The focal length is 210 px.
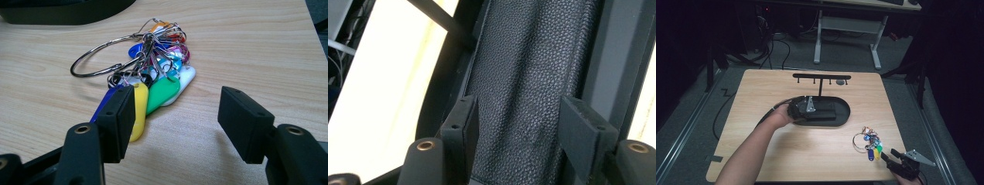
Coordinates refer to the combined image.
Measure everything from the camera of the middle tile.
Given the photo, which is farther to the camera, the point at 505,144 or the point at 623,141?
the point at 505,144

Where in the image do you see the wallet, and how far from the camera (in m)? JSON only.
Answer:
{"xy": [526, 72], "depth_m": 0.155}

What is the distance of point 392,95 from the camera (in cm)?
25.7

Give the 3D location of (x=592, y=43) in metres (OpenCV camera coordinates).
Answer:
(0.073, -0.035, 0.147)

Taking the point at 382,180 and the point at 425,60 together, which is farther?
the point at 425,60

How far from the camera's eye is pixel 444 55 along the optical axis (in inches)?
7.42

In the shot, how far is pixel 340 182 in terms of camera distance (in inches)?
2.16

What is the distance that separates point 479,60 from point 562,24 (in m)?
0.073

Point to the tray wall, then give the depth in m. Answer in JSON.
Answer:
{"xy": [619, 58], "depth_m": 0.143}

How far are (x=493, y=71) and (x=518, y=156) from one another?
0.070 m

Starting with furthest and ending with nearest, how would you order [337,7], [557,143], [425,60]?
[337,7], [425,60], [557,143]

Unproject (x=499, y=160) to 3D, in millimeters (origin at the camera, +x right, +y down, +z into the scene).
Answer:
(6, 49, 148)

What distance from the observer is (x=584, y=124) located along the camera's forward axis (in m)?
0.077

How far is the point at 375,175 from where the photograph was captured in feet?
0.772

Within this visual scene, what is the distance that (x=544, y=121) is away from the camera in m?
0.140

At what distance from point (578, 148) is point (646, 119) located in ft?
0.265

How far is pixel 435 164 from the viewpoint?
0.061 metres

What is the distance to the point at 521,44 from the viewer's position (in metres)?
0.163

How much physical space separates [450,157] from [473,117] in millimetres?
20
